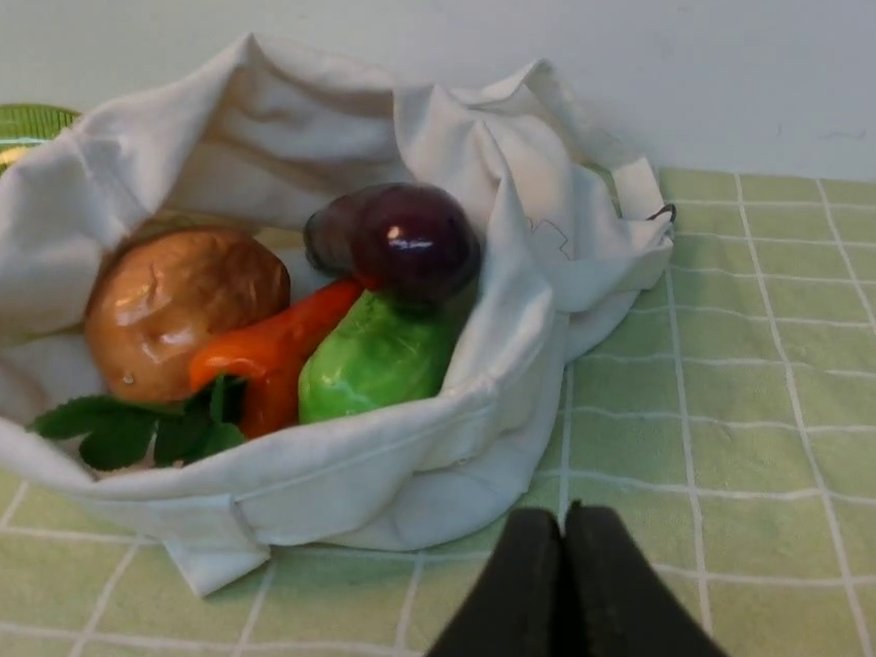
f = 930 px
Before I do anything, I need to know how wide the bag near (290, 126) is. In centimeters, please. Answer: ~20.9 cm
